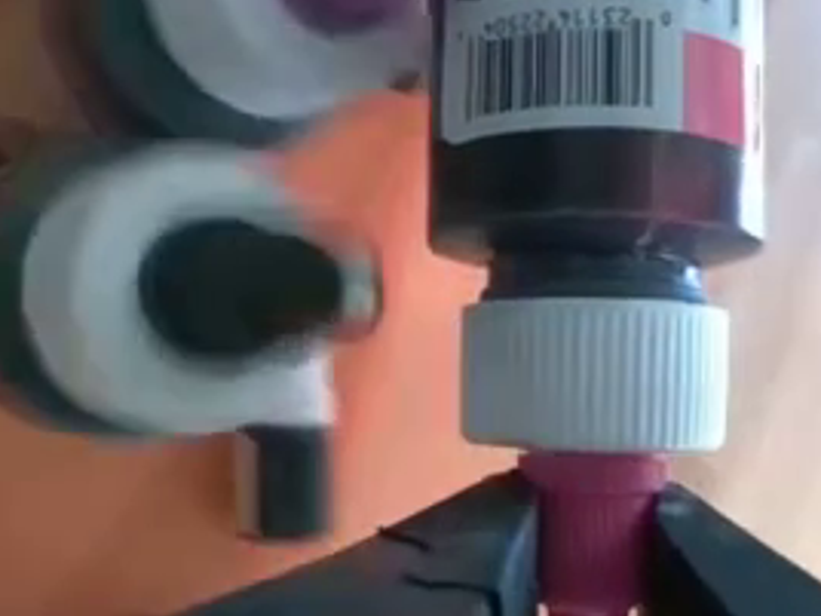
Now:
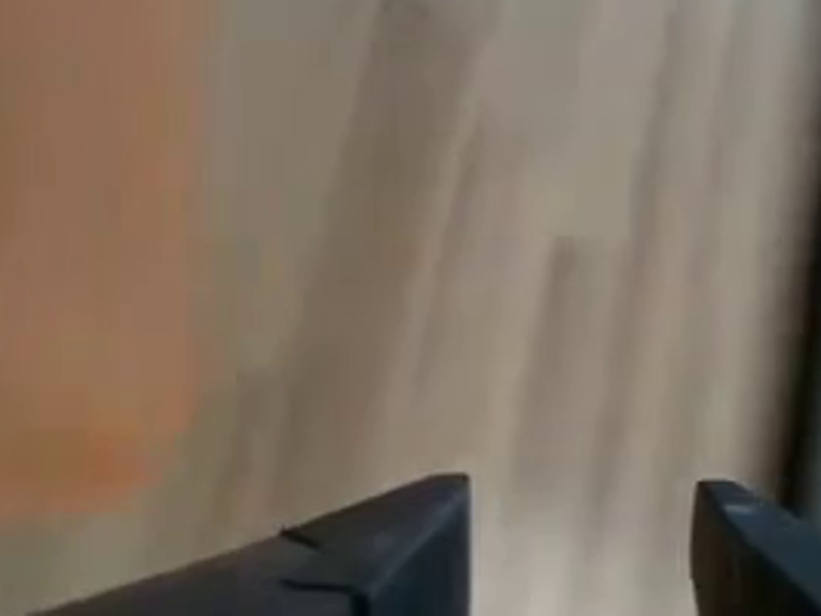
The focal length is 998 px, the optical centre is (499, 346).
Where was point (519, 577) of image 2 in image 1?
out of view
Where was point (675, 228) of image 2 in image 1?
out of view
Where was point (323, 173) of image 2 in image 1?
hidden
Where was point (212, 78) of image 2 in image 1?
hidden
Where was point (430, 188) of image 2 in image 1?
out of view
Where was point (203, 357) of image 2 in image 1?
out of view
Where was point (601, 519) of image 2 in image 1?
out of view
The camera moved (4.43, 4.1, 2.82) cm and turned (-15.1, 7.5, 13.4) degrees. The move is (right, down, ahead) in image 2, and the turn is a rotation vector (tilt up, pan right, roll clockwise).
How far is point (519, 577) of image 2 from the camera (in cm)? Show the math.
In image 1: out of view, so can't triangulate
Estimated depth ≈ 33.6 cm
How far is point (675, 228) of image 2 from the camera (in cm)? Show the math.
In image 1: out of view, so can't triangulate
Estimated depth ≈ 40.6 cm
